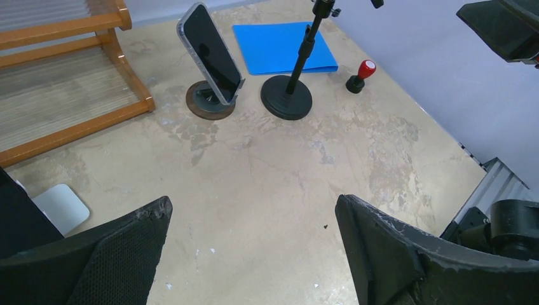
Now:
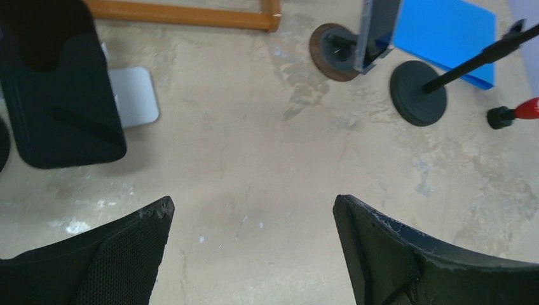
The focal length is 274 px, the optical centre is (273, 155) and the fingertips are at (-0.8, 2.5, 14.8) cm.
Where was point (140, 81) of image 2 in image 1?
[62, 195]
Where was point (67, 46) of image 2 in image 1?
out of view
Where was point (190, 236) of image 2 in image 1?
[158, 289]
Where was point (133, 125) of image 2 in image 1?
[71, 229]
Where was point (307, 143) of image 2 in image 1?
[220, 172]
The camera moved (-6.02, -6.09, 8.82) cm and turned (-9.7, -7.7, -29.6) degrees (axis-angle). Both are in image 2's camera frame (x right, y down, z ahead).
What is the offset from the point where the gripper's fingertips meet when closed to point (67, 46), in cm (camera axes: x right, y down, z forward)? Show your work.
In image 1: out of view, so can't triangulate
Depth by eye ~ 21.5 cm
Right of the camera ~ -16.4 cm
Down from the camera ~ -8.7 cm
Offset = (right, down, depth) - fingertips = (-16.4, -8.7, 21.5) - (-0.8, 2.5, 14.8) = (-15.6, -11.2, 6.7) cm
Between the fingers? no
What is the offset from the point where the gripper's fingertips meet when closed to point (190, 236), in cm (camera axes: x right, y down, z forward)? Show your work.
In image 1: (158, 289)
Lens distortion: small
Without the rotation = (158, 289) rotated by (9.7, 7.7, 29.6) degrees = (168, 175)
Shift in y = 175 - 236 = -61 px
Pixels from centre = 175 - 155 = 20 px
Depth = (focal length * move down - pixels from centre * move ahead) / shift = (274 * (-6.09) - 20 * 8.82) / (-61) = (-1668.66 - 176.4) / (-61) = -1845.06 / (-61) = 30.2 cm
Right of the camera = (x - centre x) * depth / focal length = (190 - 273) * 30.2 / 274 = -9.1 cm
Down from the camera = (y - centre y) * depth / focal length = (236 - 155) * 30.2 / 274 = 8.9 cm
Offset = (right, down, depth) - fingertips = (-9.1, 8.9, 30.2) - (-0.8, 2.5, 14.8) = (-8.3, 6.4, 15.4) cm
Between the fingers? no
